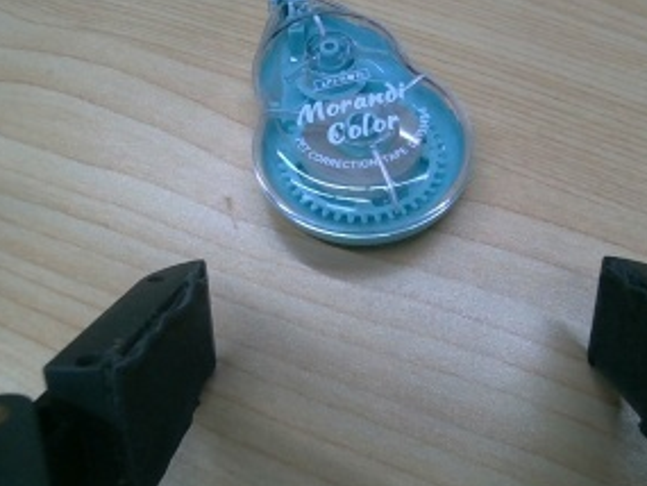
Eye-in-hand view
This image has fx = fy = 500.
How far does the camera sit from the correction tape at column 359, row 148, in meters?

0.110 m

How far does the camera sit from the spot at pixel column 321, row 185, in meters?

0.110 m

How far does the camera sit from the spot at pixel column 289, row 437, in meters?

0.096 m

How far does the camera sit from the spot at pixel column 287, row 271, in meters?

0.114 m

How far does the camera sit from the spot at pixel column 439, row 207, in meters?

0.109 m

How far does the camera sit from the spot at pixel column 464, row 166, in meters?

0.114 m

